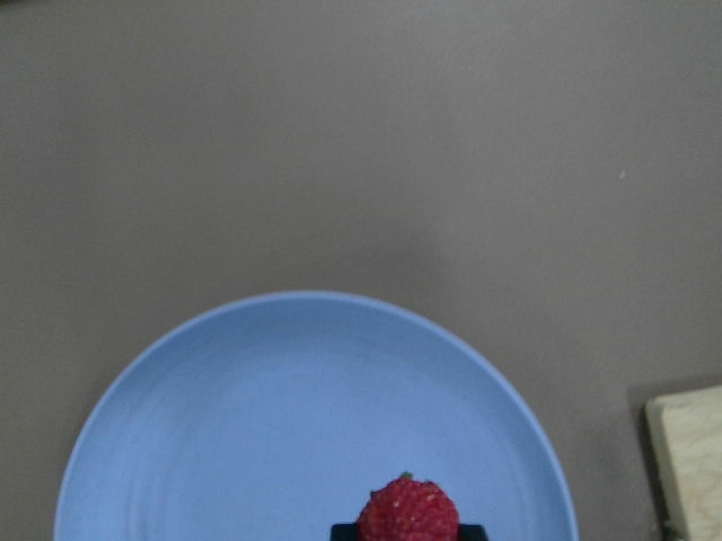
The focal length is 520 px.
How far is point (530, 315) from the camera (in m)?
0.253
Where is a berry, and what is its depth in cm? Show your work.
Position in the image: (410, 510)
Edges: (364, 507), (455, 507)
Size in pixels = 455 − 364 = 91 px
Physical size ≈ 2.2 cm
Depth = focal length × physical size ÷ size in pixels = 520 × 2.2 ÷ 91 = 12.6 cm
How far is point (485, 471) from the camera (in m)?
0.249
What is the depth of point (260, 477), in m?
0.259
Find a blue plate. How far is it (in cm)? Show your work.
Position in the image: (256, 423)
Edges: (90, 416), (533, 416)
Size in pixels = 533 − 90 = 443 px
Physical size ≈ 21.0 cm
Depth = focal length × physical size ÷ size in pixels = 520 × 21.0 ÷ 443 = 24.7 cm
